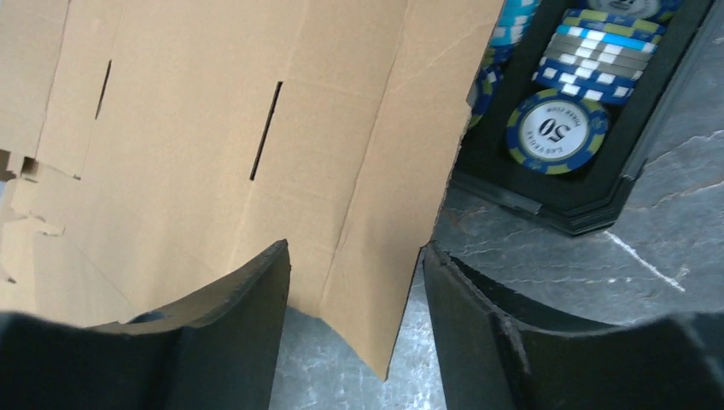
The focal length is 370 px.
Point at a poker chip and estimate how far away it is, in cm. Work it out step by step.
Position in the image: (557, 123)
Edge pixels: (509, 119), (599, 147)
Span in pixels = sqrt((599 - 509)**2 + (147 - 119)**2) = 94 px
Actual span ~ 3.9 cm
Depth = focal length * actual span / span in pixels = 370 * 3.9 / 94 = 15.4 cm
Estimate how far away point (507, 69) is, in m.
0.175
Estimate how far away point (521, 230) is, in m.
0.212
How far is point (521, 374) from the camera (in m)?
0.065
